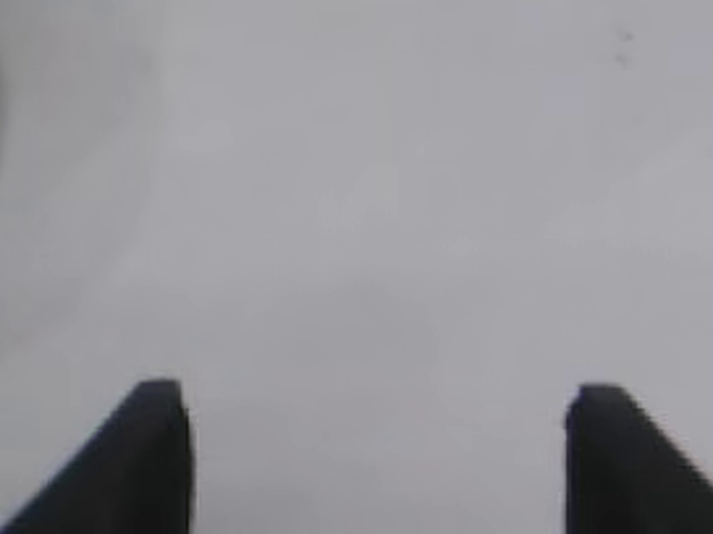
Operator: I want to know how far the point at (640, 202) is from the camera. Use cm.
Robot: About 41 cm.
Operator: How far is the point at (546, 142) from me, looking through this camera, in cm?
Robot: Approximately 43 cm.
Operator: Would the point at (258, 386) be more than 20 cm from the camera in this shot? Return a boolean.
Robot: True
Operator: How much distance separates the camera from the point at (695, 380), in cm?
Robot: About 37 cm.
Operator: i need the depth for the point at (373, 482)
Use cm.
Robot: Approximately 36 cm.
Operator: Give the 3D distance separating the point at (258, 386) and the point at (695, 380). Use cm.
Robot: I'd say 12 cm.
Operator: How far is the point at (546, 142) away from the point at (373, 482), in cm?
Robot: About 13 cm apart.
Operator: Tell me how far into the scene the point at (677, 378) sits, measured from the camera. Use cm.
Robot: The camera is 37 cm from the point at (677, 378).
